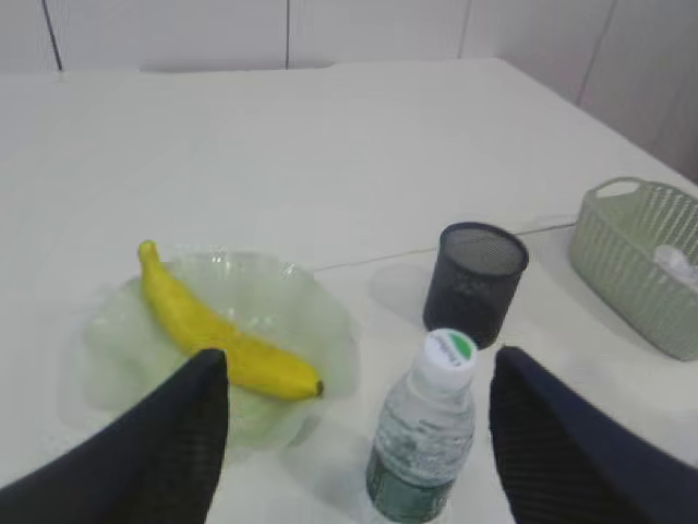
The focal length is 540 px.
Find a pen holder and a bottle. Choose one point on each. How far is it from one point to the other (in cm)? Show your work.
Pen holder: pixel (474, 278), depth ≈ 47.8 cm
Bottle: pixel (425, 431), depth ≈ 31.1 cm
Difference across the image ≈ 10.3 cm
Depth difference = 47.8 - 31.1 = 16.7 cm
Straight-line distance = √(difference across the image² + depth difference²) = √(10.3² + 16.7²) = 19.6 cm
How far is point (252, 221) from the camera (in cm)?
66.3
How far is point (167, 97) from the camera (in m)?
0.900
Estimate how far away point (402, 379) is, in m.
0.325
